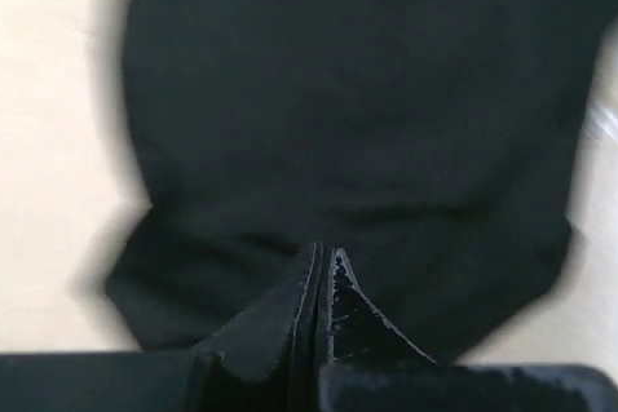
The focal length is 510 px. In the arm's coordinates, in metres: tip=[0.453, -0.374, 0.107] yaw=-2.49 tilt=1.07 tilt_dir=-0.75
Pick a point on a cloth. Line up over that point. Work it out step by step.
Cloth: pixel (357, 61)
Where the gripper would land: (380, 265)
Offset right in the image ≈ -0.009 m
Offset up in the image ≈ 0.095 m
Image right, in the arm's axes = (cos(yaw), sin(yaw)) = (cos(-2.49), sin(-2.49)) = (-0.795, -0.606)
Image up, in the arm's axes = (-sin(yaw), cos(yaw)) = (0.606, -0.795)
Move = offset right * image right + offset up * image up = -0.009 * (-0.795, -0.606) + 0.095 * (0.606, -0.795) = (0.065, -0.070) m
New position = tip + move = (0.453, -0.374) + (0.065, -0.070) = (0.518, -0.444) m
Distance to move = sqrt(0.065^2 + (-0.070)^2) = 0.096 m
Lined up before moving (within 0.02 m)? 0.096 >= 0.02, so no
